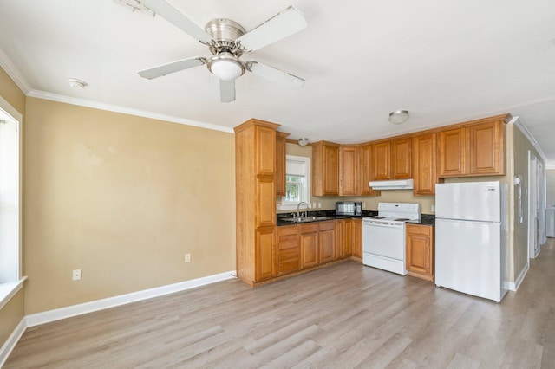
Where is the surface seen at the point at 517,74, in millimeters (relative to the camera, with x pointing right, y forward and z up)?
(2146, 2158, 982)

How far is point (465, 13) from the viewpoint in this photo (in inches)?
56.9

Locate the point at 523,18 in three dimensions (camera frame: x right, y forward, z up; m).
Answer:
(1.51, 1.48, 1.02)

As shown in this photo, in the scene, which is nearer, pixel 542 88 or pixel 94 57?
pixel 94 57

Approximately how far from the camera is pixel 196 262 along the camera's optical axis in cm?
359

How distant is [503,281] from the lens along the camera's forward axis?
3176 millimetres

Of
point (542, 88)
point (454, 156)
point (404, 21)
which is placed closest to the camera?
point (404, 21)

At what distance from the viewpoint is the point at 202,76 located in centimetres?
224

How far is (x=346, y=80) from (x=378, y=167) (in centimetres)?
289

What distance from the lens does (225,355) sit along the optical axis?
2.08 meters

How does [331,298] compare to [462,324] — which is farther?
[331,298]

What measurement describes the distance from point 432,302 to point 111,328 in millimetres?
3706

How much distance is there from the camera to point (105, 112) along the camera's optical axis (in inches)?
117

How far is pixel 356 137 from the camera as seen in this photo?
467 cm

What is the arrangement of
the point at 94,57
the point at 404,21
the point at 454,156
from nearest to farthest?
the point at 404,21 < the point at 94,57 < the point at 454,156

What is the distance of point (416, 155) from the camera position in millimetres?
4129

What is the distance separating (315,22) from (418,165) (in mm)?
3454

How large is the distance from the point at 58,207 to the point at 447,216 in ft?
16.3

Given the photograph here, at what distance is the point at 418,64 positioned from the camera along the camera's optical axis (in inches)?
78.9

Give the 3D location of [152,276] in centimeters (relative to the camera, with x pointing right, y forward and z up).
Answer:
(-168, 324, -124)

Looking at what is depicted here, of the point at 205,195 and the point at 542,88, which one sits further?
the point at 205,195

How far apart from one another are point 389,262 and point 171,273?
3524 millimetres

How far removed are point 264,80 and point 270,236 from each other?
2294 millimetres
